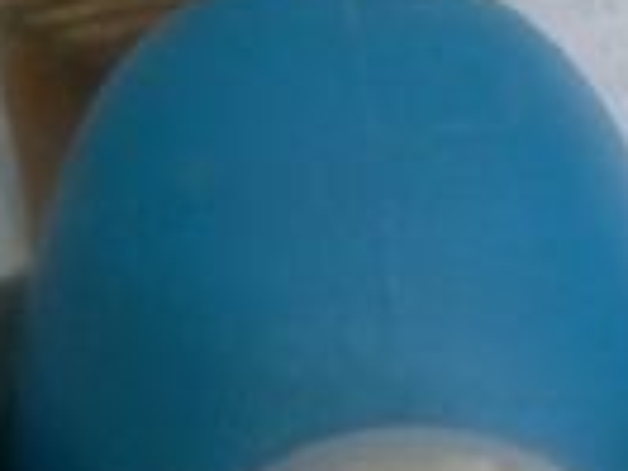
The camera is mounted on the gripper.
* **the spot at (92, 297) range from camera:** 8.3 centimeters
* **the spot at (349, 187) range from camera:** 8.2 centimeters
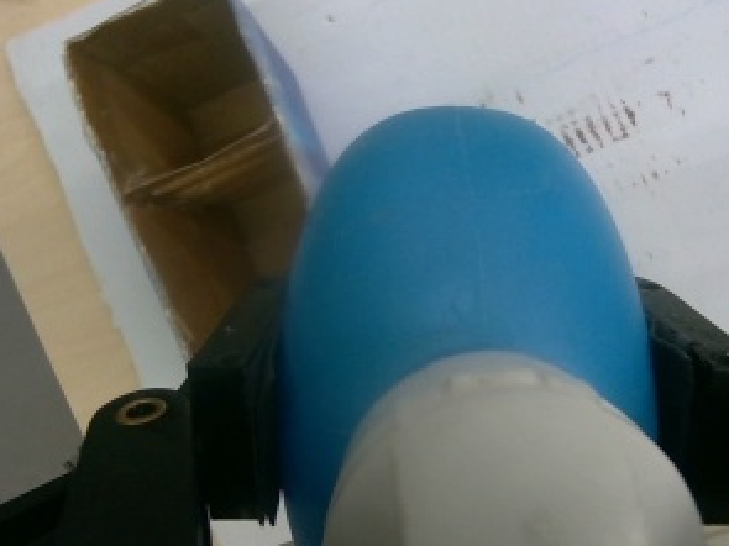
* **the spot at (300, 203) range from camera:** 46.6 centimeters
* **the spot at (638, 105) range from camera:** 43.7 centimeters
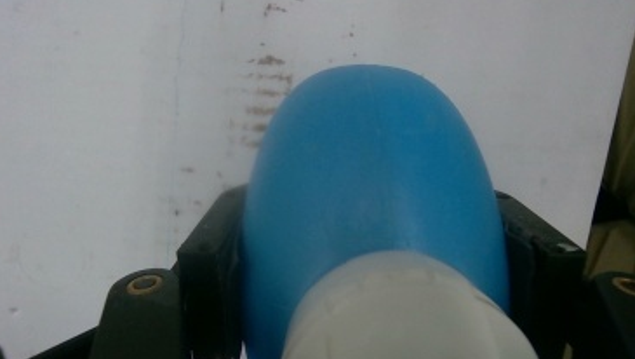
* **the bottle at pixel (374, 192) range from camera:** 7.8 centimeters
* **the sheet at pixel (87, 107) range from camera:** 26.6 centimeters
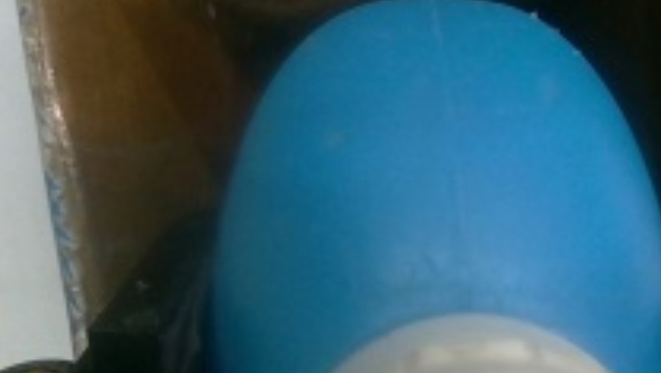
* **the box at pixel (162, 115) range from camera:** 13.0 centimeters
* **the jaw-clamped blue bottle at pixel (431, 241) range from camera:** 7.5 centimeters
